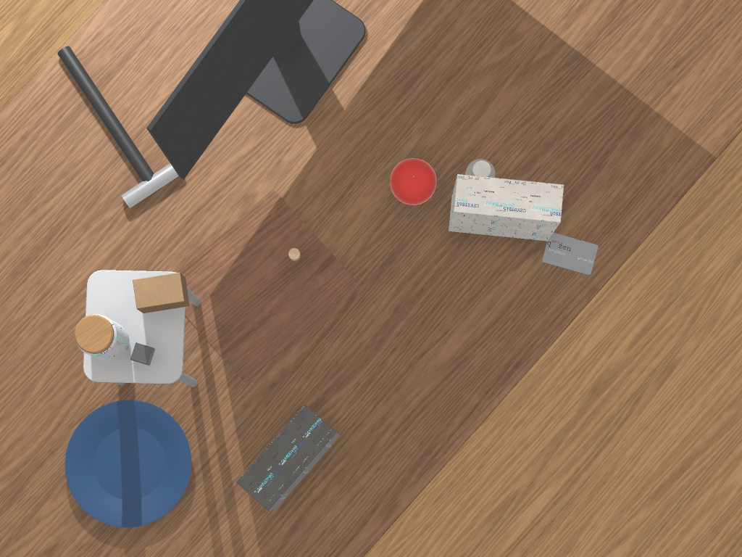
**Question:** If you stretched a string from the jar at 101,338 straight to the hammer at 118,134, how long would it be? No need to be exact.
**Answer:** 2ft

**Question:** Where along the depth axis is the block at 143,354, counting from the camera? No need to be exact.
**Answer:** 8ft

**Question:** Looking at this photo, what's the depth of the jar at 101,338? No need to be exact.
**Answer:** 8ft

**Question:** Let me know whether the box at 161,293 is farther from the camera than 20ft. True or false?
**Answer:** False

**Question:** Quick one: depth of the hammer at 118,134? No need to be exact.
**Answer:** 9ft

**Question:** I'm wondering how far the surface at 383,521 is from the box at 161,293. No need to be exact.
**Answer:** 2ft

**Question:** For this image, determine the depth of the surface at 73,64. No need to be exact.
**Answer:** 9ft

